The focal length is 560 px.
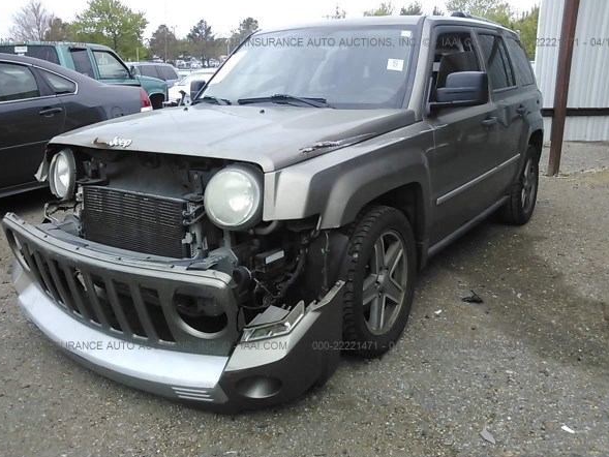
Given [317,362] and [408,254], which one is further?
[408,254]

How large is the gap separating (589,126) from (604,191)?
9.85 feet

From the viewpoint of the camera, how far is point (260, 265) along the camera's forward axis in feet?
7.96

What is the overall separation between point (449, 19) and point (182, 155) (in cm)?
236

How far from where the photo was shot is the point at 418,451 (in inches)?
93.0

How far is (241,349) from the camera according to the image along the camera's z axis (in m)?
2.31

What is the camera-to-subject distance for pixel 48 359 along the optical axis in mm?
3051

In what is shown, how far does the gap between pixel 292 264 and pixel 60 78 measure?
4695mm

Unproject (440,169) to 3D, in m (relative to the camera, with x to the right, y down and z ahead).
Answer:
(0.83, -0.36, 3.44)

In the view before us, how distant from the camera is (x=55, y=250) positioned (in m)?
2.61

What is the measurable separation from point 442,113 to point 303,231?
1.47m

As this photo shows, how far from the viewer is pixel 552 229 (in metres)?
5.39

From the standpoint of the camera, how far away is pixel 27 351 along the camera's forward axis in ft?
10.3

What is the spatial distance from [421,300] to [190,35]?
257ft

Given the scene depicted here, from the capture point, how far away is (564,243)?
4972 mm

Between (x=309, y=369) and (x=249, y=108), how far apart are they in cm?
169

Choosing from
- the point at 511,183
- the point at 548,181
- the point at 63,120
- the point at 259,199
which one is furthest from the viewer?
the point at 548,181

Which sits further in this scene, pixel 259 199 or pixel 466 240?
pixel 466 240

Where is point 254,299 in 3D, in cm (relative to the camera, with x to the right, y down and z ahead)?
(-22, 31, 250)

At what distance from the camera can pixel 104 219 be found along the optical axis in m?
2.80

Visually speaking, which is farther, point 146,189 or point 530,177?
point 530,177

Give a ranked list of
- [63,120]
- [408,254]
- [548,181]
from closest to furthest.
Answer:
1. [408,254]
2. [63,120]
3. [548,181]

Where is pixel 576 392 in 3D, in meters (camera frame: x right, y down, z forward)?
(1.34, 0.81, 2.79)
